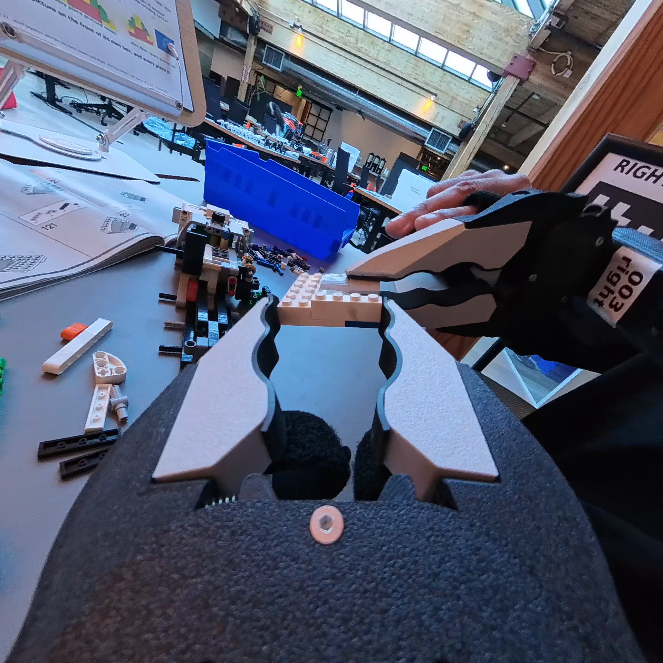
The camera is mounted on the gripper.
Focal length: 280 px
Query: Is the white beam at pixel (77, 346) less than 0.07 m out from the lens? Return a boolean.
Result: false
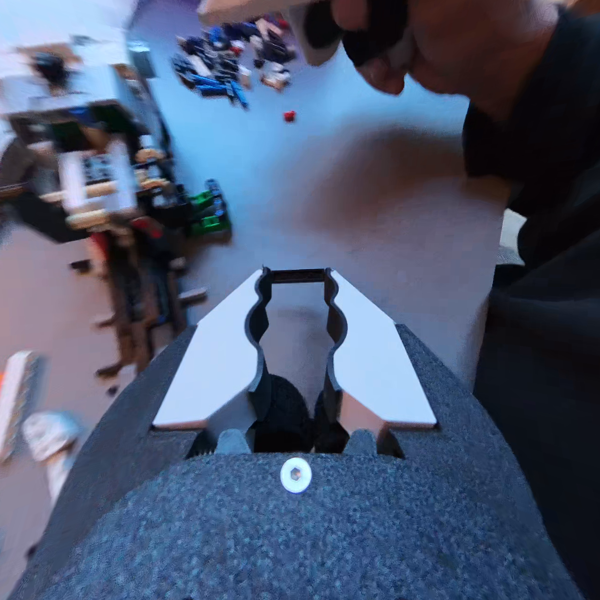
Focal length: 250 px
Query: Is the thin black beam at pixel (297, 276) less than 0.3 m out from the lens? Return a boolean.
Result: true
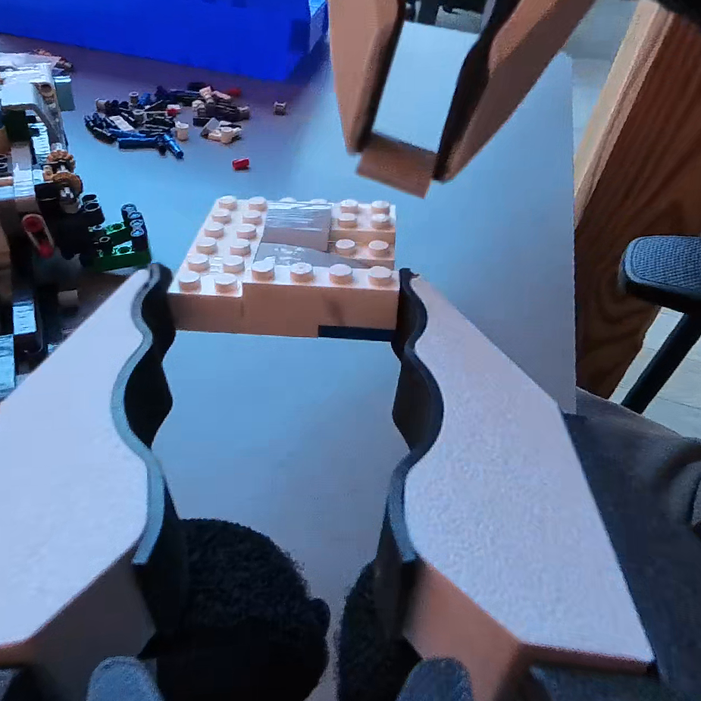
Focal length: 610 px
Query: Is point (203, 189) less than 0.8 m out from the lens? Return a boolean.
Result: true
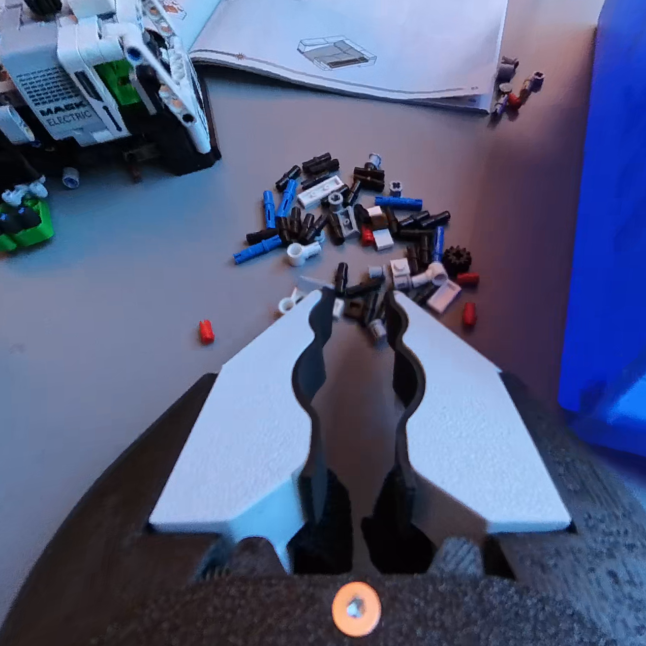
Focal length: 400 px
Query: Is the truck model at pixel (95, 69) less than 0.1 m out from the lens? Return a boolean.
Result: false
